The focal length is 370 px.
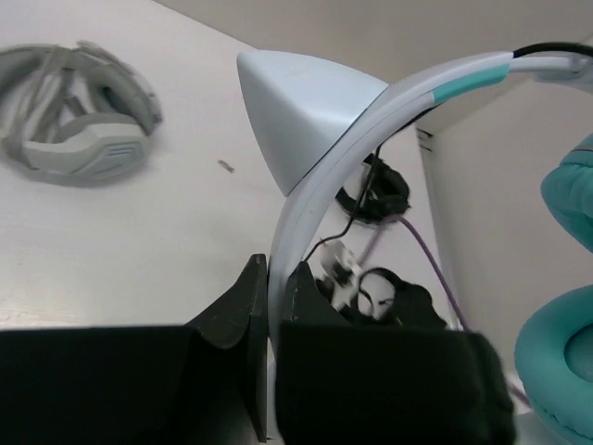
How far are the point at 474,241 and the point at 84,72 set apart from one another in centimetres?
87.9

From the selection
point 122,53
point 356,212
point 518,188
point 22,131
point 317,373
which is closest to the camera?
point 317,373

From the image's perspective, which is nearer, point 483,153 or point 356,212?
point 356,212

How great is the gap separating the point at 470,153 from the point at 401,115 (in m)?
0.97

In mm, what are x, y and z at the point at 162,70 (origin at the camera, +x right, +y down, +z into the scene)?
(-234, -271, 632)

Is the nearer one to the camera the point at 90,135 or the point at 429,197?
the point at 90,135

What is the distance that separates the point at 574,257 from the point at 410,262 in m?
0.31

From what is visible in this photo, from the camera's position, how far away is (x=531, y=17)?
2.313ft

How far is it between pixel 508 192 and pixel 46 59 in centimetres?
92.8

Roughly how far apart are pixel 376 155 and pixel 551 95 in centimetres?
41.8

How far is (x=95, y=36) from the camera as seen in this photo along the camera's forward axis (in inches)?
23.06

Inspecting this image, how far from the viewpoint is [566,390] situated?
15.0 centimetres

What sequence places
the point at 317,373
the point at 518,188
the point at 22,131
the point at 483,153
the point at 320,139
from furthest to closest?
the point at 483,153
the point at 518,188
the point at 22,131
the point at 320,139
the point at 317,373

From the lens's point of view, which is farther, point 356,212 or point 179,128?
point 356,212

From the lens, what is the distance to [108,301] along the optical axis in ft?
1.54

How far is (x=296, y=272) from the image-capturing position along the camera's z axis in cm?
12.0

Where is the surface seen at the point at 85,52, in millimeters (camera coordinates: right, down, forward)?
(-284, -234, 485)

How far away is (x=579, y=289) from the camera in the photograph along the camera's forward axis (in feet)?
0.57

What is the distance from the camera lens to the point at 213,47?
2.338 feet

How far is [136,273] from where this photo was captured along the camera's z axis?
49.8 centimetres

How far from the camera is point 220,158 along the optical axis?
63.6 centimetres

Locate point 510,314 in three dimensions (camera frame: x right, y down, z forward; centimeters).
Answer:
(47.2, 19.6, 79.7)

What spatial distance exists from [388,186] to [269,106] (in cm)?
69.7
